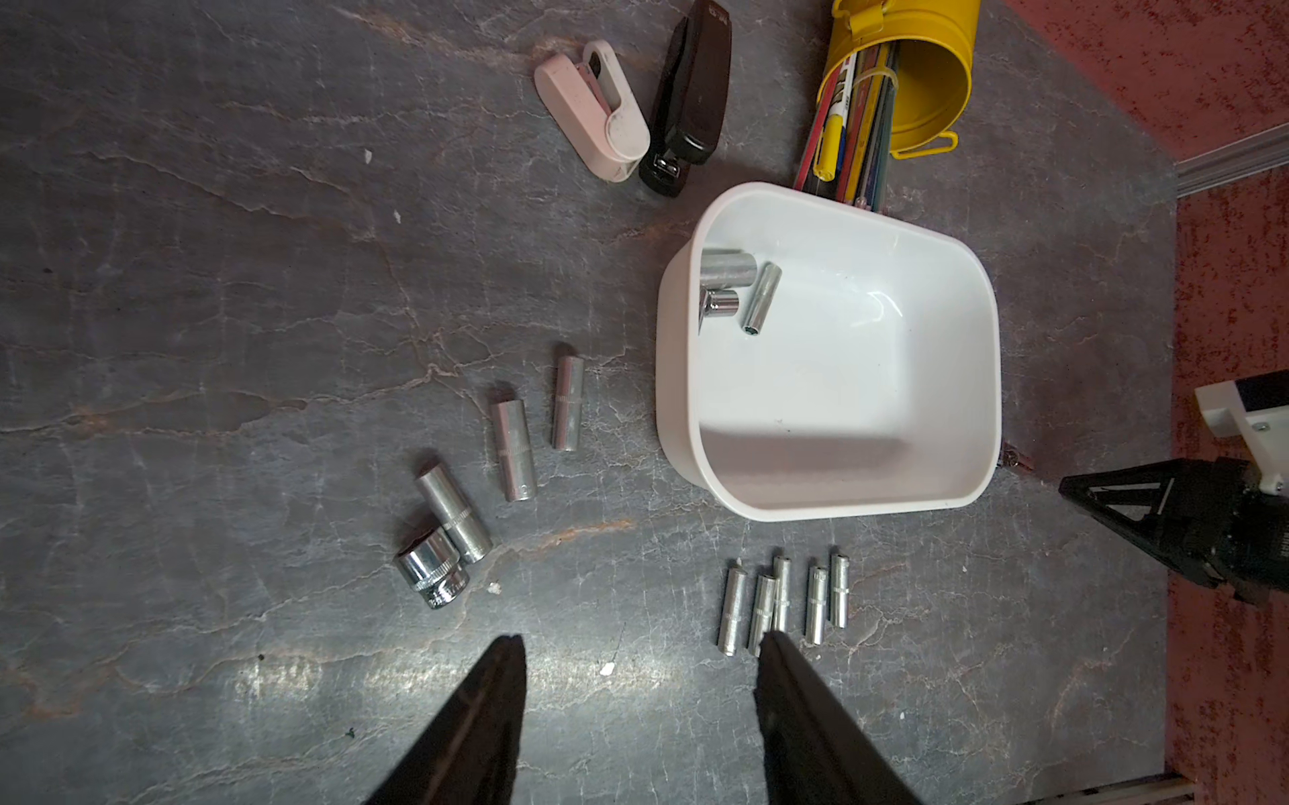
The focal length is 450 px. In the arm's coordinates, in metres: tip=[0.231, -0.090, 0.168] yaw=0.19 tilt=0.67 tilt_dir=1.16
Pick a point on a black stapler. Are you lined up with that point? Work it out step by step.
Black stapler: at (687, 102)
Spot straight below the gripper: (516, 521)
Offset right in the image ≈ 0.081 m
Offset up in the image ≈ 0.213 m
Image right, in the arm's axes = (cos(yaw), sin(yaw)) = (cos(0.19), sin(0.19)) = (0.982, 0.189)
Image up, in the arm's axes = (-sin(yaw), cos(yaw)) = (-0.189, 0.982)
Move = offset right × image right + offset up × image up = 0.081 × (0.982, 0.189) + 0.213 × (-0.189, 0.982) = (0.039, 0.224) m
Goal = tip + move = (0.231, -0.090) + (0.039, 0.224) = (0.270, 0.134) m
Distance to move = √(0.039² + 0.224²) = 0.227 m
Lined up (within 0.02 m)? 0.227 ≥ 0.02, so no
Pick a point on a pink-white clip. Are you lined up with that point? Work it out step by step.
Pink-white clip: at (588, 98)
Spot straight below the gripper: (516, 521)
Offset right in the image ≈ 0.031 m
Offset up in the image ≈ 0.213 m
Image right, in the arm's axes = (cos(yaw), sin(yaw)) = (cos(0.19), sin(0.19)) = (0.982, 0.189)
Image up, in the arm's axes = (-sin(yaw), cos(yaw)) = (-0.189, 0.982)
Move = offset right × image right + offset up × image up = 0.031 × (0.982, 0.189) + 0.213 × (-0.189, 0.982) = (-0.010, 0.215) m
Goal = tip + move = (0.231, -0.090) + (-0.010, 0.215) = (0.221, 0.125) m
Distance to move = √((-0.010)² + 0.215²) = 0.215 m
Lined up (within 0.02 m)? 0.215 ≥ 0.02, so no
